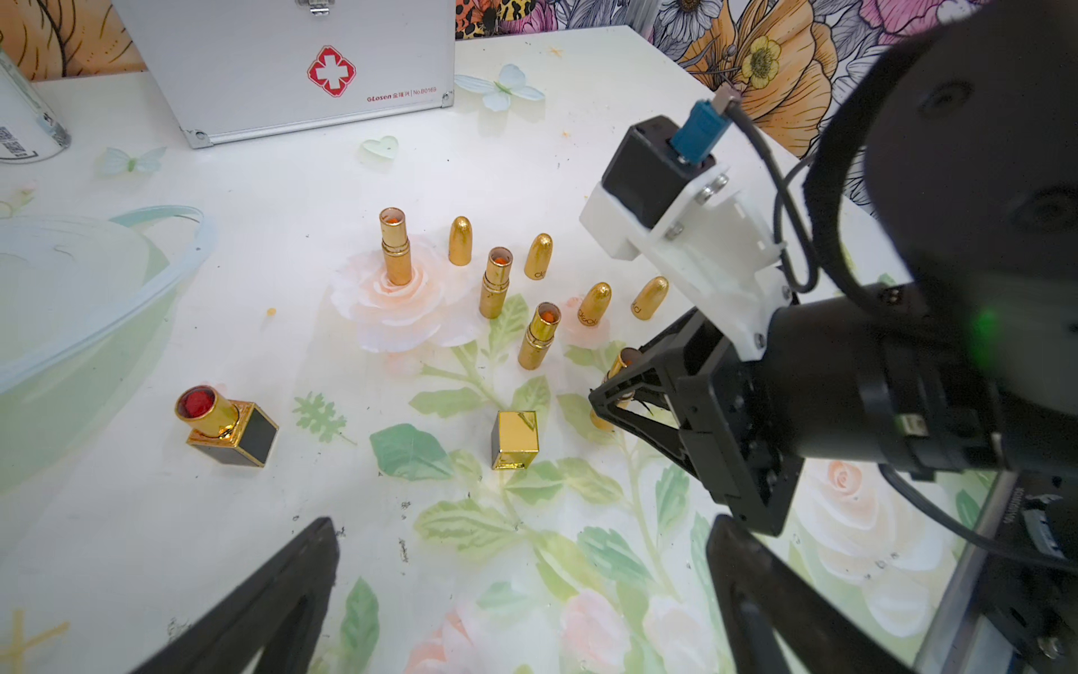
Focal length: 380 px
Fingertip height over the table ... 14.5 centimeters
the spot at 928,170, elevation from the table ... 22.1 centimeters
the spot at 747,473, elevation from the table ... 12.5 centimeters
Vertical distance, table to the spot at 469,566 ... 0.0 centimeters
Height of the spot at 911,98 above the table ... 22.6 centimeters
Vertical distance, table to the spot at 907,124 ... 22.3 centimeters
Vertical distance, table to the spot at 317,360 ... 0.0 centimeters
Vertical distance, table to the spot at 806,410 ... 14.1 centimeters
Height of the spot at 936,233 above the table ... 21.7 centimeters
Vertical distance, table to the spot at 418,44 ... 6.6 centimeters
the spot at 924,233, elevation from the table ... 21.6 centimeters
